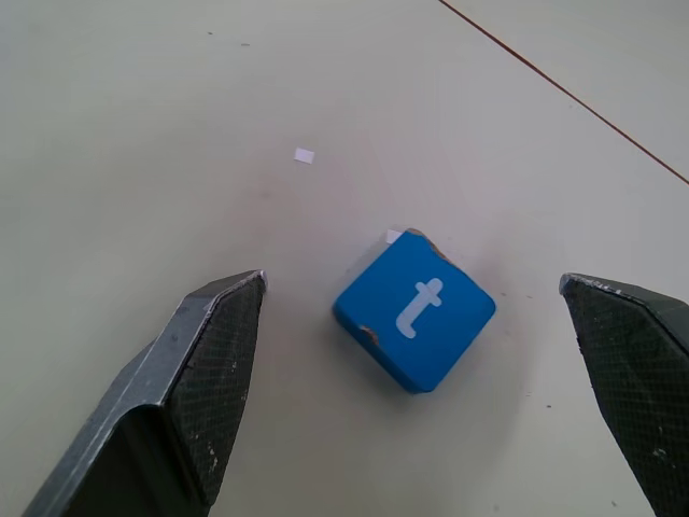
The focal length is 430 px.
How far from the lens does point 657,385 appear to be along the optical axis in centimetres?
6.7

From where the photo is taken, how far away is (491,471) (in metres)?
0.096

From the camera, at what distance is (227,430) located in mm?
72

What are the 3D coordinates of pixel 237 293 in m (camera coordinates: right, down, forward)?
(-0.019, 0.007, 0.079)

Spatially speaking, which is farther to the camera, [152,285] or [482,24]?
[482,24]

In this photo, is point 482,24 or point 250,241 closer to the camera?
point 250,241

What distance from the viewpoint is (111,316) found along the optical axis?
0.091m

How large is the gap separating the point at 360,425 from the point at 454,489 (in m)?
0.025

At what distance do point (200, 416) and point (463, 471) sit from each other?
63 mm

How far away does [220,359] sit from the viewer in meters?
0.072

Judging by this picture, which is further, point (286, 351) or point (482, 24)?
point (482, 24)

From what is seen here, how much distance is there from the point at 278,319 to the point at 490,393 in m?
0.055

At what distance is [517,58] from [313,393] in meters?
0.149

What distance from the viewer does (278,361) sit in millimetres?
95

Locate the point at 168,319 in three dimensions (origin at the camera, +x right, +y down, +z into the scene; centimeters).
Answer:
(-3.7, 1.3, 9.3)

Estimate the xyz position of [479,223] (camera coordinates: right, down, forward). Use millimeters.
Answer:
(40, -10, 121)

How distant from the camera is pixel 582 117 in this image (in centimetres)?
15.9

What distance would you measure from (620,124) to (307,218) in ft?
0.440

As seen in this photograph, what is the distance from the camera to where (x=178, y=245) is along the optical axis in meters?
0.100

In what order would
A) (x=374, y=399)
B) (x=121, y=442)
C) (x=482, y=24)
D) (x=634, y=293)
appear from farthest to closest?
(x=482, y=24) > (x=374, y=399) > (x=634, y=293) > (x=121, y=442)

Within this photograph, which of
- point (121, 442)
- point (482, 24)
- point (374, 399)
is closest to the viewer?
point (121, 442)

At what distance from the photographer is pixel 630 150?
15.9 centimetres
